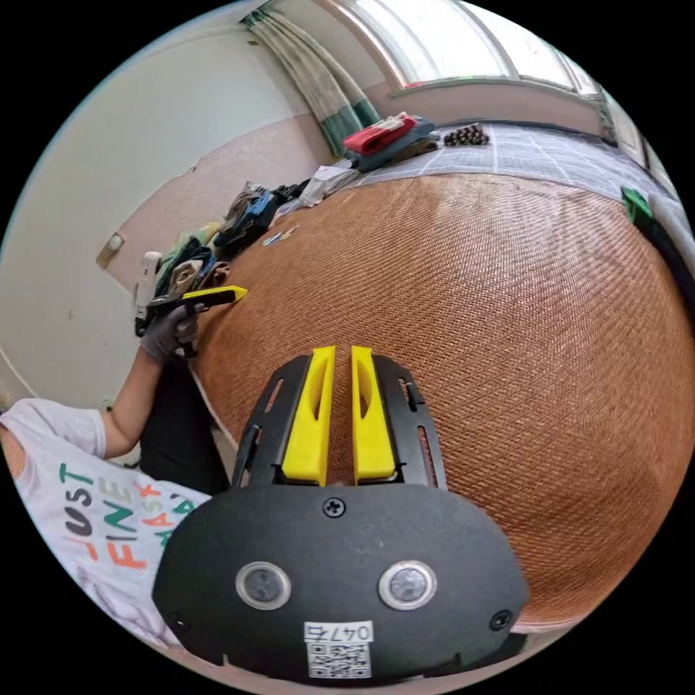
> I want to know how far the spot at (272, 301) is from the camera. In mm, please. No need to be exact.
~326 millimetres.
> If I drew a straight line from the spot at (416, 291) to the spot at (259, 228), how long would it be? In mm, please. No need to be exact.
~715 millimetres.
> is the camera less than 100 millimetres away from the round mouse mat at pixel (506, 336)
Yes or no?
Not in frame.
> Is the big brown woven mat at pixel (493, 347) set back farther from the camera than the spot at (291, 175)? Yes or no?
No.
